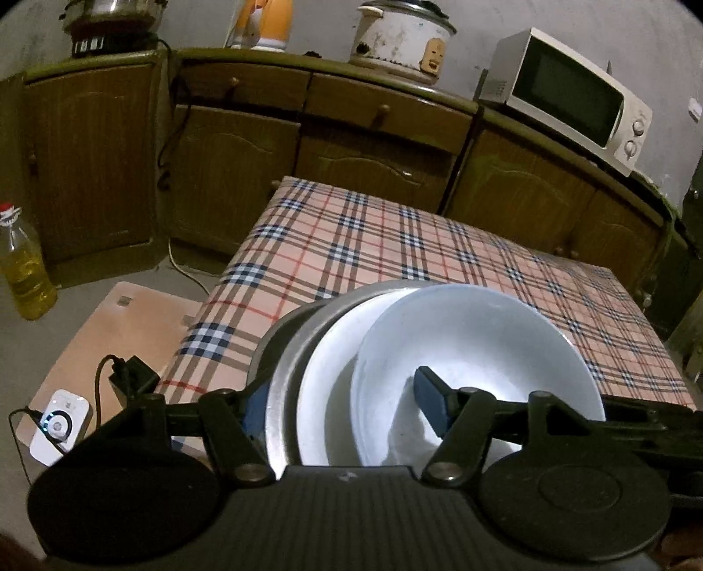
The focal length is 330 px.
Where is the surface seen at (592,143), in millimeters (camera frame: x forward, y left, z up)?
(643, -667, 432)

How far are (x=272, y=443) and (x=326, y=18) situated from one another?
1.302 metres

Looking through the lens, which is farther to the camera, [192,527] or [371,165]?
[371,165]

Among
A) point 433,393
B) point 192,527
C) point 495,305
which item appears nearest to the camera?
point 192,527

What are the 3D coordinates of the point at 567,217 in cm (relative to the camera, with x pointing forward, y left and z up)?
(72.0, -58.4, 22.1)

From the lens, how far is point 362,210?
1.839 feet

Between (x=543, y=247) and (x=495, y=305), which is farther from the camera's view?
(x=543, y=247)

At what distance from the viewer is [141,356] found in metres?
0.371

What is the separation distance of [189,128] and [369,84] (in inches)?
19.37

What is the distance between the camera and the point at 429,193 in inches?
30.11

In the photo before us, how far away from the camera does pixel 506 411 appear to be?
0.304ft

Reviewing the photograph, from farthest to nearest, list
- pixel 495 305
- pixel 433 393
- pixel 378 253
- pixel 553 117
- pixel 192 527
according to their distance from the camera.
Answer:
1. pixel 553 117
2. pixel 378 253
3. pixel 495 305
4. pixel 433 393
5. pixel 192 527

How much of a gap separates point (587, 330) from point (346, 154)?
0.649 meters

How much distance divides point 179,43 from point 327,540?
5.233ft

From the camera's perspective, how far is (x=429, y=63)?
697 millimetres

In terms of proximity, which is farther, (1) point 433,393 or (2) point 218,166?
(2) point 218,166

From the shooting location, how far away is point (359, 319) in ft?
0.479

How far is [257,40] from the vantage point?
64.8 centimetres

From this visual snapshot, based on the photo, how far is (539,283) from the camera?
1.782 ft

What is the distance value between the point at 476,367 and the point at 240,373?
0.579 ft

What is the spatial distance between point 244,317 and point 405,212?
1.360 ft

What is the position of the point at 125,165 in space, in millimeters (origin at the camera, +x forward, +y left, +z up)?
(706, 637, 378)

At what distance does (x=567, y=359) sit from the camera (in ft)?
0.473
